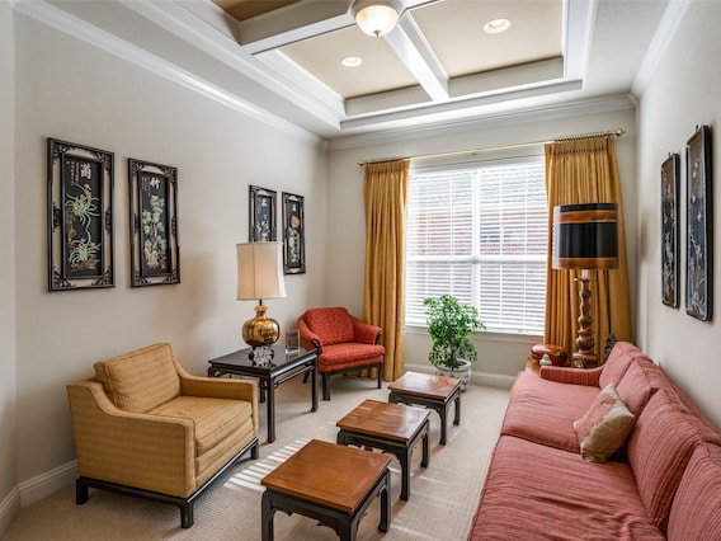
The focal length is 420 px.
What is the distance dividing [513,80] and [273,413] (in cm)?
354

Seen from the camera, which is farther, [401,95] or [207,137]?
[401,95]

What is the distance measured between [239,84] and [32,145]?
1.69 meters

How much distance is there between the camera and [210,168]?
12.0ft

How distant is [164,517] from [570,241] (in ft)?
11.1

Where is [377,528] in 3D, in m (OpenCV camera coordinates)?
(0.09, 1.35, 2.18)

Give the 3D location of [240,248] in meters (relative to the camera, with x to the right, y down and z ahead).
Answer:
(-1.02, -0.19, 3.50)

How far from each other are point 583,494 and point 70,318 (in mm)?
2938

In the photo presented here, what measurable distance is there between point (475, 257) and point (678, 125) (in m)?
2.43

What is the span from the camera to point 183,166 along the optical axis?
133 inches

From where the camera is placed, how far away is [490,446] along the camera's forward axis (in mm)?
3145

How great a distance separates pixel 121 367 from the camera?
2470 millimetres

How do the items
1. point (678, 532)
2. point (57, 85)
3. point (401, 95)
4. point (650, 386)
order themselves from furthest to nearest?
point (401, 95) → point (57, 85) → point (650, 386) → point (678, 532)

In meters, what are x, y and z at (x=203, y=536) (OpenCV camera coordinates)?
(-0.80, 1.36, 2.11)

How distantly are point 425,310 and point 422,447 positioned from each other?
219 cm

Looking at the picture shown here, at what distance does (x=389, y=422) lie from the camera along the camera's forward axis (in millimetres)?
2600

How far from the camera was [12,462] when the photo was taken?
2280 millimetres

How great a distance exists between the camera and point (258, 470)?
2771mm

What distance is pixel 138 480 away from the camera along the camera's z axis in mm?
2243

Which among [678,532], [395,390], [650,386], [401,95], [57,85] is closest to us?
[678,532]

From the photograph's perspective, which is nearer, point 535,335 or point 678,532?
point 678,532

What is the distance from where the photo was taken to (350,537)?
1716mm

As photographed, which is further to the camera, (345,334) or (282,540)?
(345,334)
